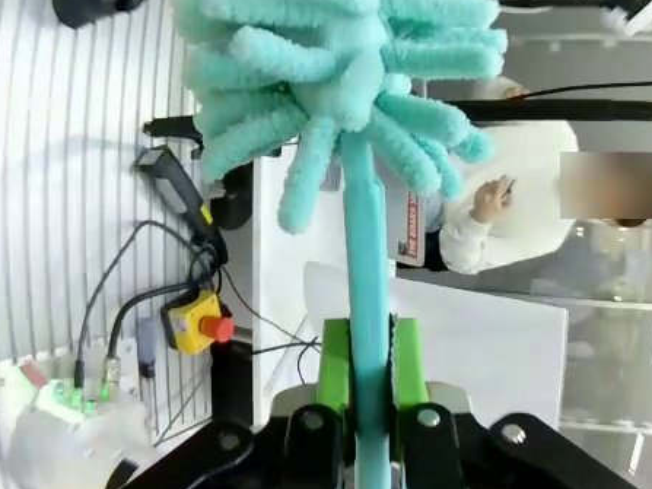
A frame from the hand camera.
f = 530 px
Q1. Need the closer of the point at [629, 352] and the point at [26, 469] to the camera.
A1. The point at [26, 469]

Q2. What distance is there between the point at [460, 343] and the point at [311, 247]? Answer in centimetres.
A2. 35.0 cm

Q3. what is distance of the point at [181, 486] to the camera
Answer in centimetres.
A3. 9.0 cm

